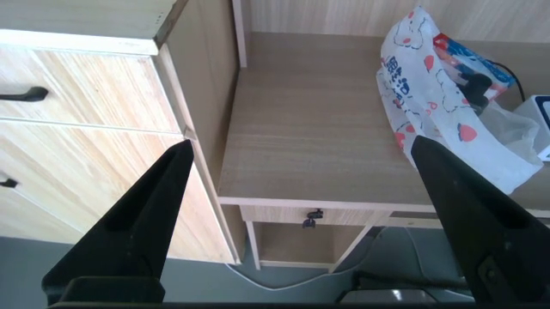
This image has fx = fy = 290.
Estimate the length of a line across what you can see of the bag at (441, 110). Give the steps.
True size ≈ 32.7 cm
Edges: (381, 50), (517, 186)
Size in pixels = √((517 − 381)² + (186 − 50)²) = 192 px
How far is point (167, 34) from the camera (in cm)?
30.0
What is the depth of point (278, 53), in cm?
67.4
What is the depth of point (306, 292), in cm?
102.1
